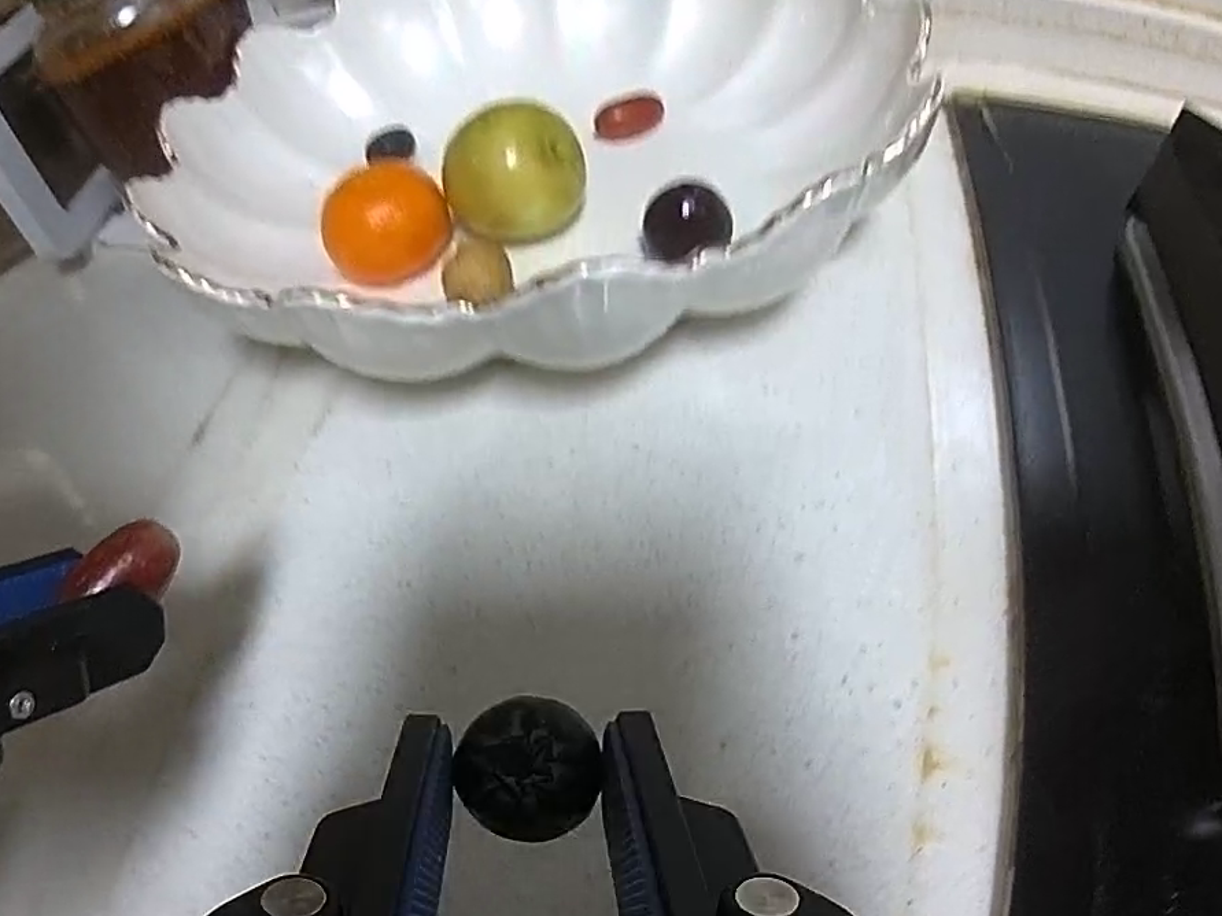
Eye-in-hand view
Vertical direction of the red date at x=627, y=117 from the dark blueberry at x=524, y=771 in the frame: up
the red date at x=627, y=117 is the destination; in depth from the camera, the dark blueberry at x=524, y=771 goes farther
